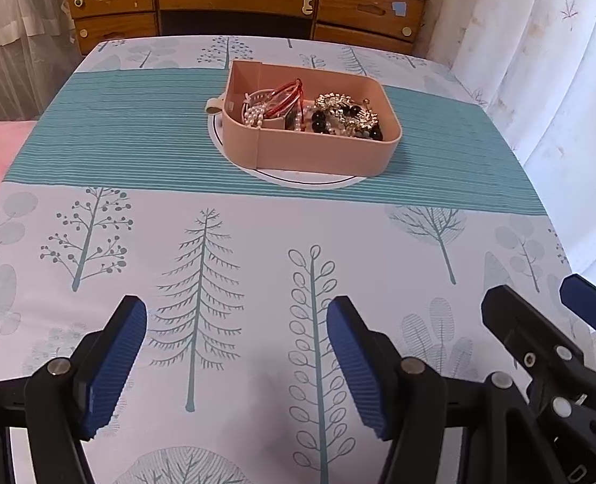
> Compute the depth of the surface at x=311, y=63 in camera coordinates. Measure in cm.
44.4 cm
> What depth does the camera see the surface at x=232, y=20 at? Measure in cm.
83.3 cm
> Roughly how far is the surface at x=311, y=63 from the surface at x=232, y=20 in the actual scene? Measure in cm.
60.5 cm
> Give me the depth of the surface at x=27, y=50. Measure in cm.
69.0 cm
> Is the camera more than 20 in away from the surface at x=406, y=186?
no
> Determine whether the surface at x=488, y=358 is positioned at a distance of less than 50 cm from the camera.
yes
